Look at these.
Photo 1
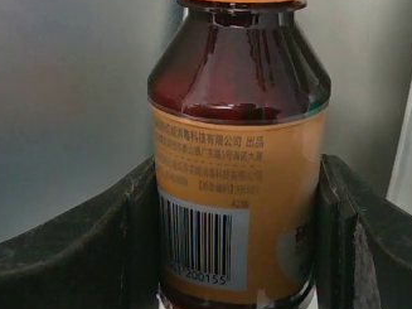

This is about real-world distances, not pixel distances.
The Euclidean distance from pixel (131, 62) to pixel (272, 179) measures 0.058 meters.
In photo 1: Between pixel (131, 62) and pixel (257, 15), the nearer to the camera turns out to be pixel (257, 15).
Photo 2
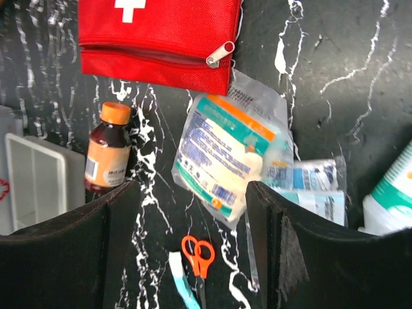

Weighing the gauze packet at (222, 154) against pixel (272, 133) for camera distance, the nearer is pixel (272, 133).
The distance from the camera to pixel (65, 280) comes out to 0.068 meters.
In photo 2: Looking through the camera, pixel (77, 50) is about 0.313 meters away.
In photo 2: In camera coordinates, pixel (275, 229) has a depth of 0.090 meters.
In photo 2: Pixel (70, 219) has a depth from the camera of 0.088 meters.
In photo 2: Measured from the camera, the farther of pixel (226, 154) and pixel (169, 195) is pixel (169, 195).
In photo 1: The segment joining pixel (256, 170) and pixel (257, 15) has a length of 0.033 meters.
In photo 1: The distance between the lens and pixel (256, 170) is 0.109 meters.
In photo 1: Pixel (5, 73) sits 0.102 meters from the camera.
